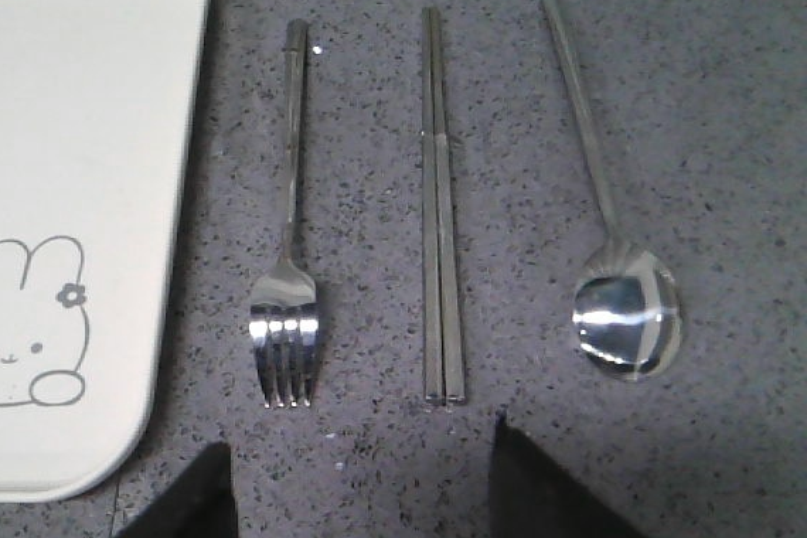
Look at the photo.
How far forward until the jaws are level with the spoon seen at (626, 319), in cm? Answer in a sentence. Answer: For the fingertips to be even with the spoon seen at (626, 319), the arm must advance 12.9 cm.
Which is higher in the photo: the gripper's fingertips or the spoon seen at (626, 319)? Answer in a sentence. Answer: In the photo, the spoon seen at (626, 319) appears higher than the gripper's fingertips.
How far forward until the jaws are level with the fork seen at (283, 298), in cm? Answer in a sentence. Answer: For the fingertips to be even with the fork seen at (283, 298), the arm must advance 13.1 cm.
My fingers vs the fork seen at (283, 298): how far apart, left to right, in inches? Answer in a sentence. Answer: The sideways correction needed to align the end effector with the fork seen at (283, 298) is 1.1 in to the left.
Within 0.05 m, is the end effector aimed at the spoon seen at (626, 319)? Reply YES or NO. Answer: NO
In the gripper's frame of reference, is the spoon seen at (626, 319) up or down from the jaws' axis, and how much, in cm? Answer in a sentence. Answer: In the gripper's own frame, the vertical correction needed to align with the spoon seen at (626, 319) is 2.2 cm down.
